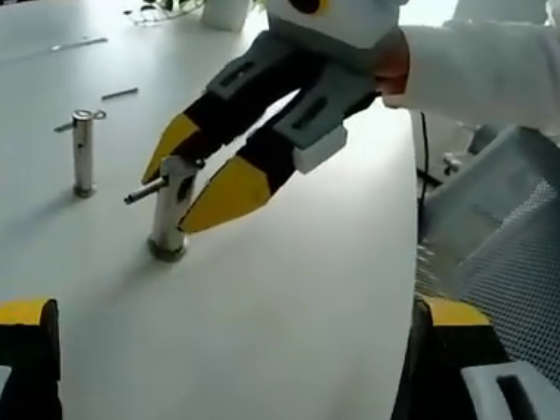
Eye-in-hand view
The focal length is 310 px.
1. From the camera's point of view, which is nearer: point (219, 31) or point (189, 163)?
point (189, 163)
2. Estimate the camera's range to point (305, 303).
19.8 cm
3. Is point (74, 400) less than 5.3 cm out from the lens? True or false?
false
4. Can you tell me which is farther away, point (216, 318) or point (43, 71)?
point (43, 71)
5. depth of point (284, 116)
16.1 cm
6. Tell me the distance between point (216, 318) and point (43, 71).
38.4 cm
